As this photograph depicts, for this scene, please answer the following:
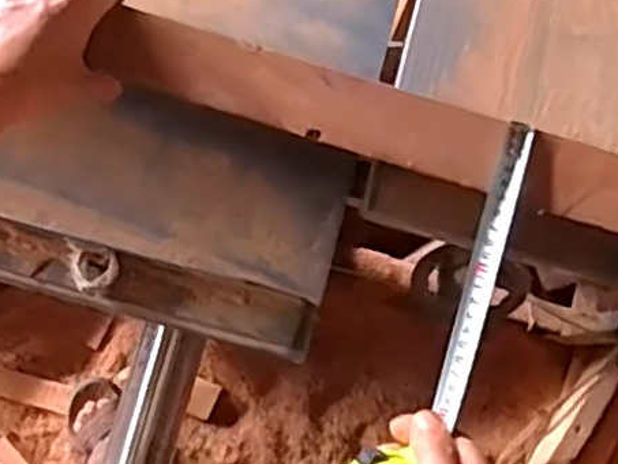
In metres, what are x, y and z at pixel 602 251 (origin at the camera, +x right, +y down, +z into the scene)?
(0.237, 0.015, 0.689)

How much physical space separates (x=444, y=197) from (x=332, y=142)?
117 mm

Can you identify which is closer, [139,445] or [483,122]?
[483,122]

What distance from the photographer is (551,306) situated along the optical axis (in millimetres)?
1220

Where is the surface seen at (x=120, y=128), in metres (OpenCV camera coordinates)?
(-0.150, -0.082, 0.640)

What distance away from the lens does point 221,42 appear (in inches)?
21.00

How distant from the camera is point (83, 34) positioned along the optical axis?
1.722ft

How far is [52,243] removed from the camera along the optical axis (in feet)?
2.022

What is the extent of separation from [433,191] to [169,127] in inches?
8.29

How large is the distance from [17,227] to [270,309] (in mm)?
203

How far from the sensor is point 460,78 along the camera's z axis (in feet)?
2.180

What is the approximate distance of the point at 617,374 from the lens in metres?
1.224

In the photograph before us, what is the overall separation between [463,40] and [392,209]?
155mm

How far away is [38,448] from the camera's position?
1273mm

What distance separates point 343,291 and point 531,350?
299mm

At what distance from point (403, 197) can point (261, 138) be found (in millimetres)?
118

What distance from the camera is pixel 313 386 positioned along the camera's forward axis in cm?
132.5

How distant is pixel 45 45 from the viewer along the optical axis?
49.6 centimetres

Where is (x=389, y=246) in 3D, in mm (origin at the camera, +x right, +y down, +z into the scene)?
(115, 19, 1215)
